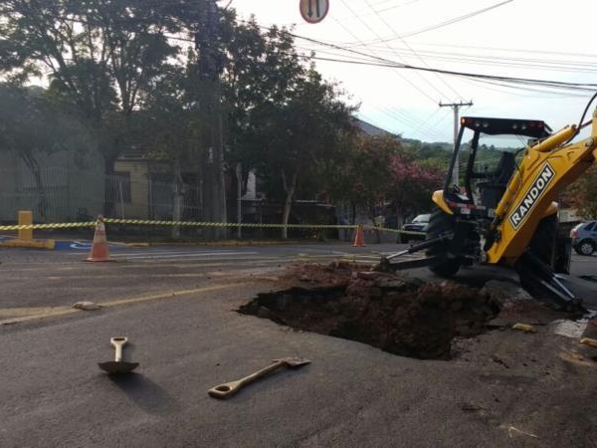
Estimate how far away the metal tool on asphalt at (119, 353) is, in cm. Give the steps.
Opposite edges: (97, 364), (139, 364)
Real size ≈ 31.3 cm
Size in pixels = 139 - 97 = 42 px
Focal length ≈ 580 px
Depth = focal length * real size / size in pixels = 580 * 31.3 / 42 = 432.2 cm
